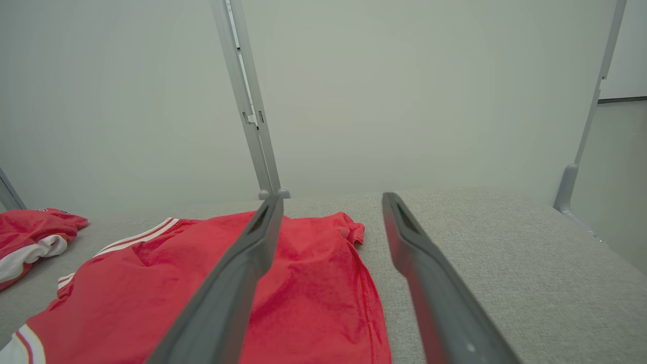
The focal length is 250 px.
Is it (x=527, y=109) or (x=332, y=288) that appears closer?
(x=332, y=288)

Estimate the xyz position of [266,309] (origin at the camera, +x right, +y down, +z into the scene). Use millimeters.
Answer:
(-55, 125, 242)

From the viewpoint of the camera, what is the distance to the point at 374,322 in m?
0.23

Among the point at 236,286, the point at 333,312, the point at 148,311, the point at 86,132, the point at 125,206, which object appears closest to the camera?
the point at 236,286

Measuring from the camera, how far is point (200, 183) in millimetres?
869

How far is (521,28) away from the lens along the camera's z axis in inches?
24.48

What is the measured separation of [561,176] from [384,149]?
57.9 cm

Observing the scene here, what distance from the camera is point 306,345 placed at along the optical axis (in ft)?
0.70

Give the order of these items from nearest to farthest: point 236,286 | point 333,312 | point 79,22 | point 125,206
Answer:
point 236,286
point 333,312
point 79,22
point 125,206

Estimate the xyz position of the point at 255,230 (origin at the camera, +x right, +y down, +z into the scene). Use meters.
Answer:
(-0.025, 0.018, 0.089)

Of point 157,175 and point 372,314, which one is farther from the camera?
point 157,175

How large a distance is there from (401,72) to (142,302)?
732 millimetres

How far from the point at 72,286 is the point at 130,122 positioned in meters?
0.66

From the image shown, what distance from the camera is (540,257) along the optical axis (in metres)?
0.29

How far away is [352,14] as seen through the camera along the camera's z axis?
63.6cm

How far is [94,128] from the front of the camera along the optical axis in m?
0.80

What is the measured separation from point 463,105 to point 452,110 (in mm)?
32

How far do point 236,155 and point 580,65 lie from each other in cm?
102.9

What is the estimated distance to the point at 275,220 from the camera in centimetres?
9.7

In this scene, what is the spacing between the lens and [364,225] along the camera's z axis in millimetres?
382

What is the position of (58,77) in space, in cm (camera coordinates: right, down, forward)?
(-83.5, -33.0, 74.1)

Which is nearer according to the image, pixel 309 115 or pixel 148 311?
pixel 148 311

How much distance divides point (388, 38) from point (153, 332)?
754 mm
